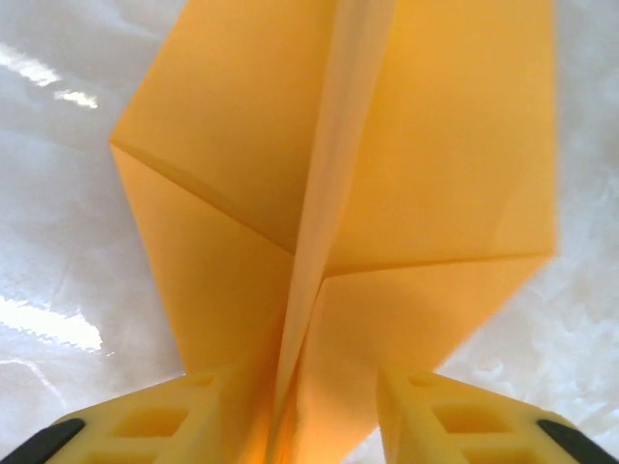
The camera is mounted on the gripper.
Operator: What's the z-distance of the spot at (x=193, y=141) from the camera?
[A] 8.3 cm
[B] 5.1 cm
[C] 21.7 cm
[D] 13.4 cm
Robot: A
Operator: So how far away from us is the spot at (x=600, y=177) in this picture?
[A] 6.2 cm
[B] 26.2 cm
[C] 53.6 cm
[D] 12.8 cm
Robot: D
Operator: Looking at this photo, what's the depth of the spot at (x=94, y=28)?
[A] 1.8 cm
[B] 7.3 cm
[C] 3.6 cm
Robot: B
